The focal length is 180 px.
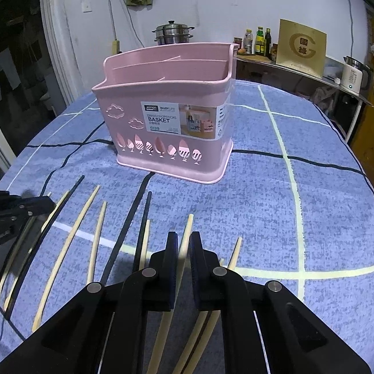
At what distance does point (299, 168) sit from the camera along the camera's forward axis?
19.7 centimetres

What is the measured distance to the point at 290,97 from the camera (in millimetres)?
372

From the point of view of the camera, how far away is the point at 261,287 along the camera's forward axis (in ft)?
0.222

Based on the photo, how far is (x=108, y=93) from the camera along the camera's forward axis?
150mm

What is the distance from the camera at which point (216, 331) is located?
0.318 feet

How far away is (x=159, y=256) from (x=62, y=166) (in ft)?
0.815

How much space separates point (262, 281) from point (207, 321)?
5.4 cm

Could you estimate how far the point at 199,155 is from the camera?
17.5cm

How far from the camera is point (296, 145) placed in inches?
9.12

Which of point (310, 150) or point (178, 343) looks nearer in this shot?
point (178, 343)

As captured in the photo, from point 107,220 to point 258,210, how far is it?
152 mm

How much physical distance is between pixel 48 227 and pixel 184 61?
0.243 meters

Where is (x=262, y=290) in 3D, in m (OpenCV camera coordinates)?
(0.035, 0.047, 0.066)

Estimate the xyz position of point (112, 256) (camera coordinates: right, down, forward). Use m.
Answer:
(-0.068, 0.063, 0.142)

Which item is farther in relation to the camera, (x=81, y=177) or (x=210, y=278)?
(x=81, y=177)

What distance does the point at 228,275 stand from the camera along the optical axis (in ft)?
0.241

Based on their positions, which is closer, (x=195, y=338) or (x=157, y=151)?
(x=195, y=338)
